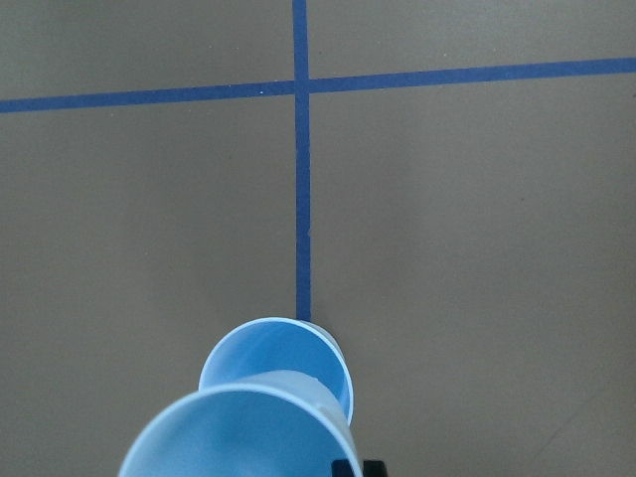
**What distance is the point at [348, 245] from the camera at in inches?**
12.1 inches

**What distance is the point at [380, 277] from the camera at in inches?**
12.0 inches

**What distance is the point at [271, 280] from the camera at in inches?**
12.3 inches

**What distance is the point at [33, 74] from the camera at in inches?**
13.6 inches

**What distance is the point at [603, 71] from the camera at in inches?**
11.7 inches

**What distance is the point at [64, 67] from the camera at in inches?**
13.5 inches

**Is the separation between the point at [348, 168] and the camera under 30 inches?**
yes

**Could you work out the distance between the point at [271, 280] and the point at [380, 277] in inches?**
2.9 inches

